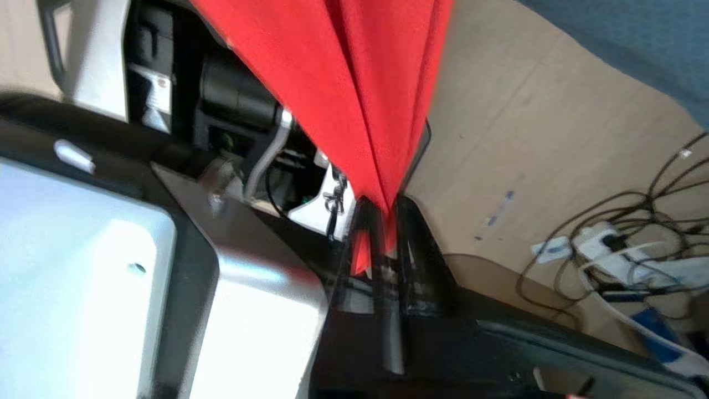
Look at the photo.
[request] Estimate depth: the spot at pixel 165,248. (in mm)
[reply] That's 169 millimeters.
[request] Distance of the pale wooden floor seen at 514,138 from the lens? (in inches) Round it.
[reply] Close to 32 inches.
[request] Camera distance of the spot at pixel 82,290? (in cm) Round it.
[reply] It's 16 centimeters away.
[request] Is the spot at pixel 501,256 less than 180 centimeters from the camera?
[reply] yes
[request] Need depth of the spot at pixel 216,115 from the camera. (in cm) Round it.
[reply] Estimated at 59 centimeters.
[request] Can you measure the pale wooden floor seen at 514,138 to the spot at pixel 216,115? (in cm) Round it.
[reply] My estimate is 63 centimeters.
